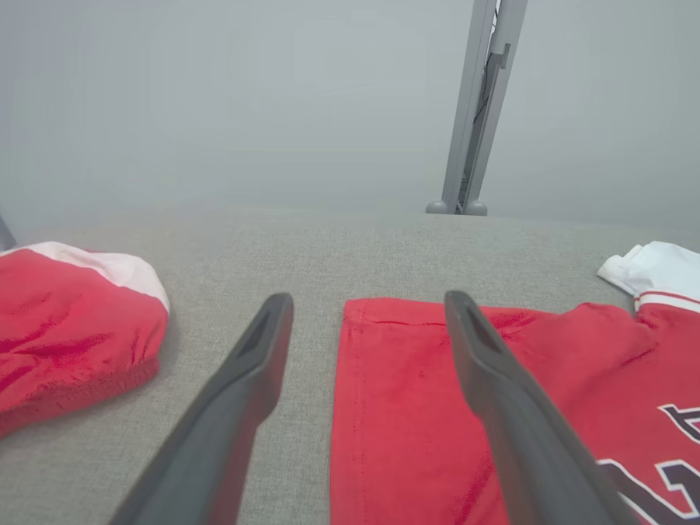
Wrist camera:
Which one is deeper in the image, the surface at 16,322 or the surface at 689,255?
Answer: surface at 689,255
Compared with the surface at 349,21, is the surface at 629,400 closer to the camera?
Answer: Yes
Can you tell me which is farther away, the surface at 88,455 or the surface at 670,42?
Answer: surface at 670,42
